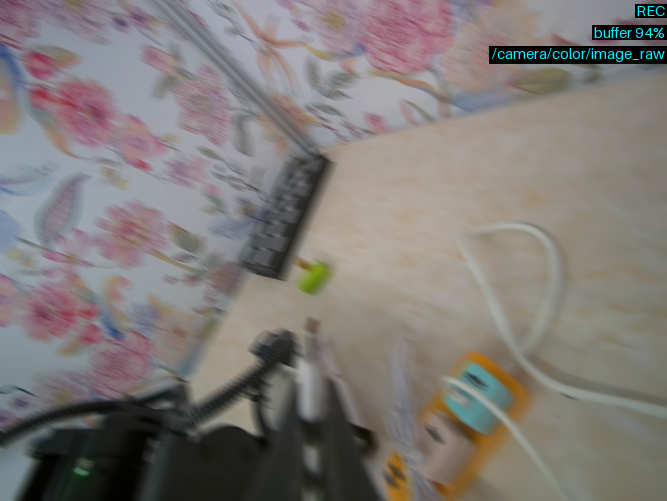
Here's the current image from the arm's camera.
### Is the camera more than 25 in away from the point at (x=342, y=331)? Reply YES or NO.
NO

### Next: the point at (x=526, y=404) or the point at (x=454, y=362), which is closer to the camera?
The point at (x=526, y=404)

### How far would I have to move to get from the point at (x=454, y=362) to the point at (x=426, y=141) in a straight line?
14.1 in

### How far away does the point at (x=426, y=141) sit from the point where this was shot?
20.3 in

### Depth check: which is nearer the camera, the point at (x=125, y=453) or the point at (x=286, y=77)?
The point at (x=125, y=453)

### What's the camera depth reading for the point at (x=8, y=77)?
18.2 in

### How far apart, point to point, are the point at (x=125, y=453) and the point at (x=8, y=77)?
27.1 in

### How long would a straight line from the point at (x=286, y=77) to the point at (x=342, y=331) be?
22.2 in

